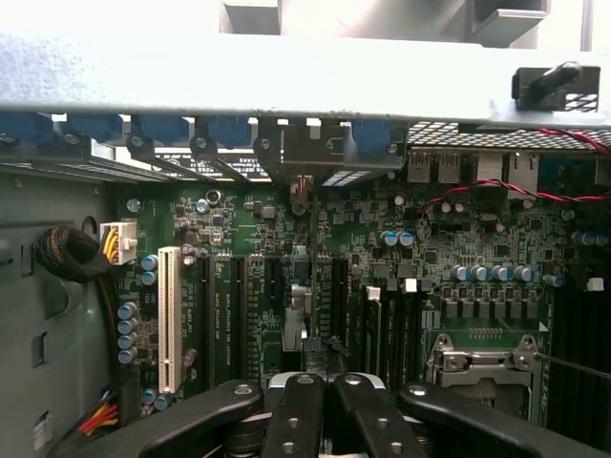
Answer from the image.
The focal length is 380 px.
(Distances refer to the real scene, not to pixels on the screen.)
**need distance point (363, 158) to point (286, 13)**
16.8 cm

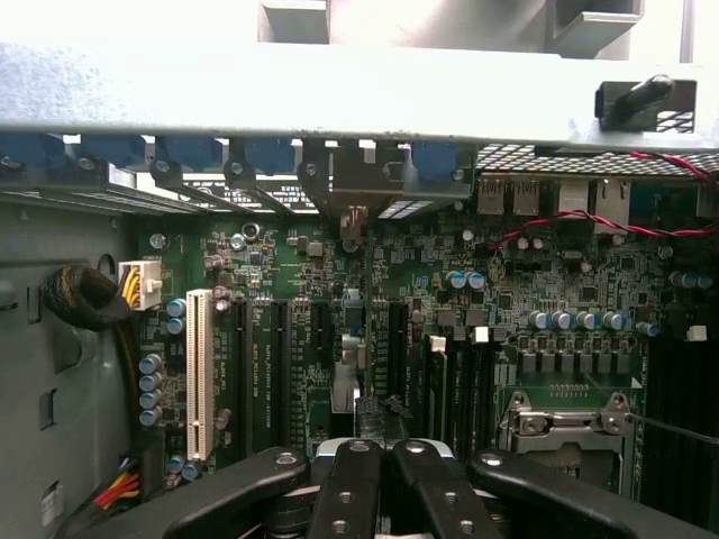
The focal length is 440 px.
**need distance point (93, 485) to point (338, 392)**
13.1 cm

